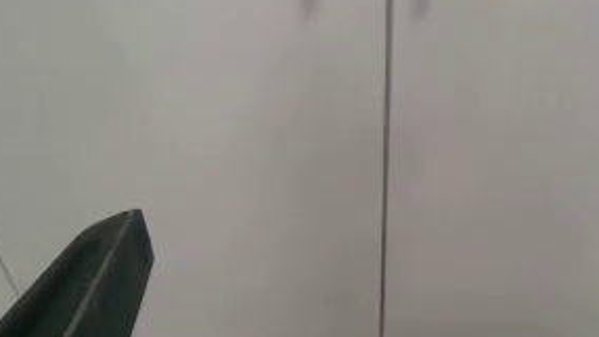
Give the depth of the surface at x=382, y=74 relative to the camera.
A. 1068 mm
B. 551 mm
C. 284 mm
B.
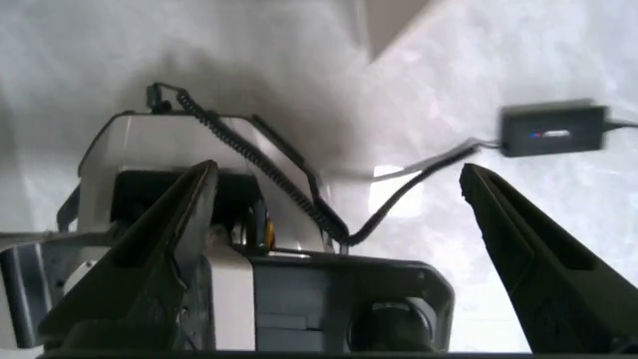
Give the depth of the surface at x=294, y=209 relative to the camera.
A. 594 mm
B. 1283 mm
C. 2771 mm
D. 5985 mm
A.
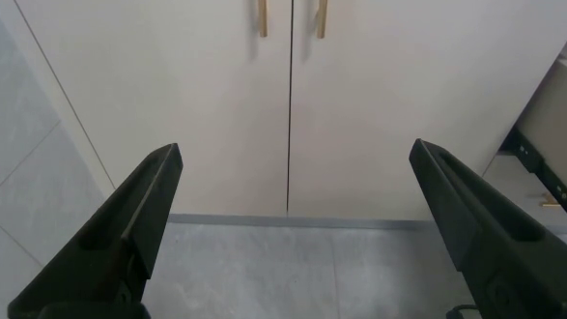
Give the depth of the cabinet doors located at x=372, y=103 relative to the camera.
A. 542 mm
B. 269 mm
A.
